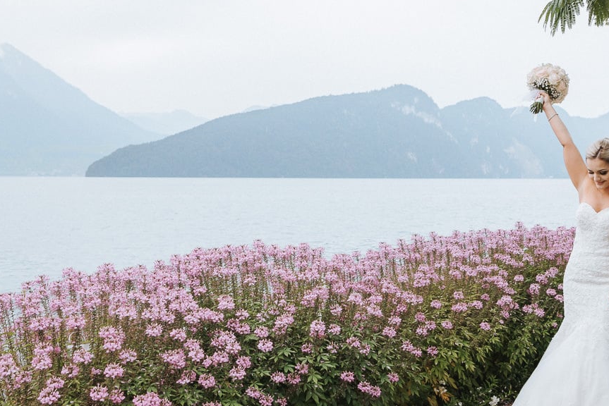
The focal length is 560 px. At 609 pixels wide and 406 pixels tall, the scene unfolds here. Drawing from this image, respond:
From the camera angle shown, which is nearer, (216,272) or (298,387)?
(298,387)

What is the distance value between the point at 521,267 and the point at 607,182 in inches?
69.7

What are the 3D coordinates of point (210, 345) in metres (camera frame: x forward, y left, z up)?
(3.70, 0.58, -0.91)

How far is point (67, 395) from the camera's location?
11.1 ft

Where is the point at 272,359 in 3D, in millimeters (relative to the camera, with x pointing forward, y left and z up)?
(3794, 198, -1042)

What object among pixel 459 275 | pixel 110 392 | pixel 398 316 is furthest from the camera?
pixel 459 275

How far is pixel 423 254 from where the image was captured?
19.8 ft

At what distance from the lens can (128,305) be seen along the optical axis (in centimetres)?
385

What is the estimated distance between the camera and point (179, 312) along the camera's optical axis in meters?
3.83

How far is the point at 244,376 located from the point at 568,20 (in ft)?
9.52

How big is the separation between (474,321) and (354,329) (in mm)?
1397

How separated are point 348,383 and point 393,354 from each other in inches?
19.9

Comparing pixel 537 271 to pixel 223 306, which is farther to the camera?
pixel 537 271

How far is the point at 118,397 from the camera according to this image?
3264mm

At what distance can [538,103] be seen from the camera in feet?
14.9

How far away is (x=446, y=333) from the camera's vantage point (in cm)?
471

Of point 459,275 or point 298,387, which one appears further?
point 459,275

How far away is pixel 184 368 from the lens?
11.6ft

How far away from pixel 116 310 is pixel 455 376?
2.95 meters

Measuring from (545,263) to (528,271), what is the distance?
295 mm

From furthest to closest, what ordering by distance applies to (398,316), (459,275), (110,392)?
(459,275)
(398,316)
(110,392)

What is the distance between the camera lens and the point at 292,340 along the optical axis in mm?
3976

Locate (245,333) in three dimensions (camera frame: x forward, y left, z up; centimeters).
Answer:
(382, 37, -87)
